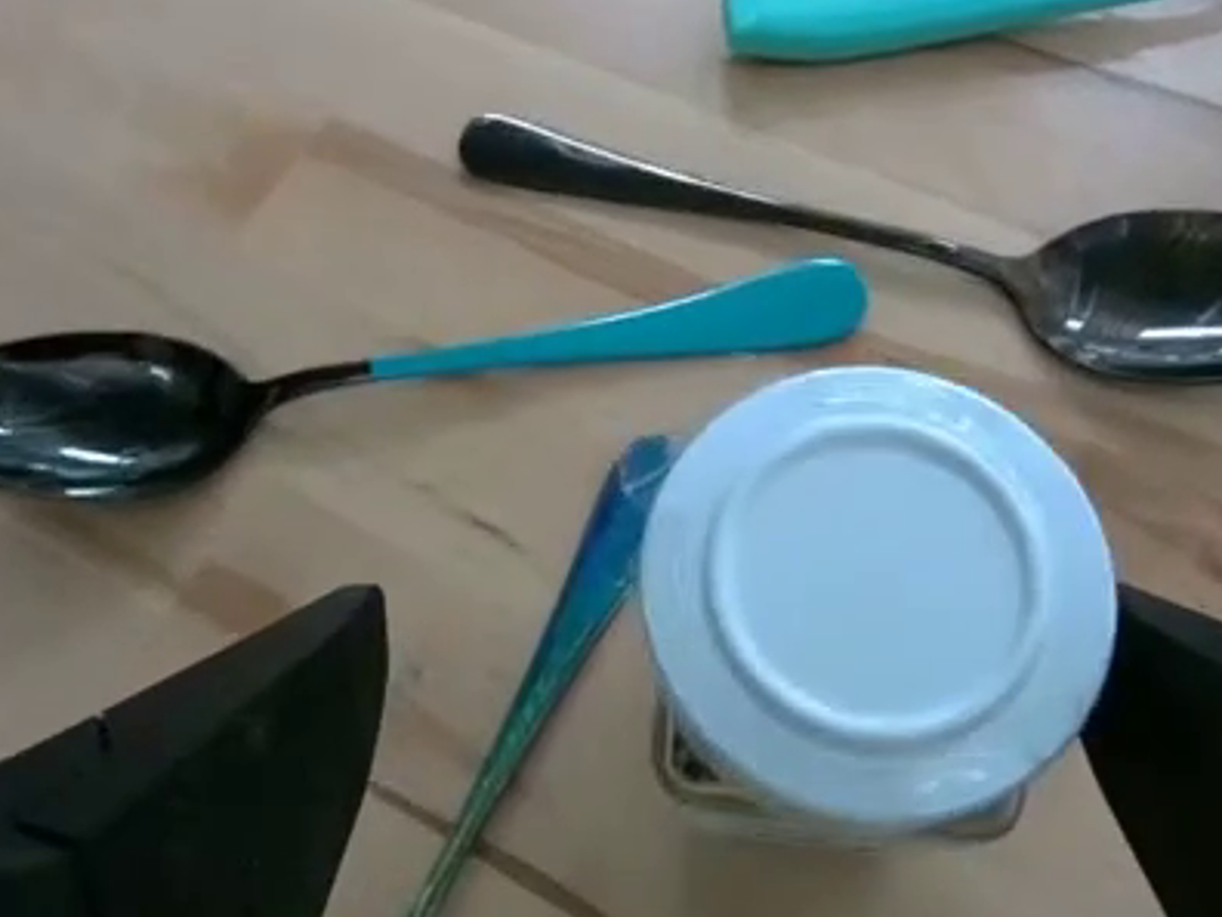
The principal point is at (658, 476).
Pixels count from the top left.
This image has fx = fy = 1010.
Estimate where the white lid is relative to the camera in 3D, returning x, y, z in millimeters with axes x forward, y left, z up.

92, -21, -12

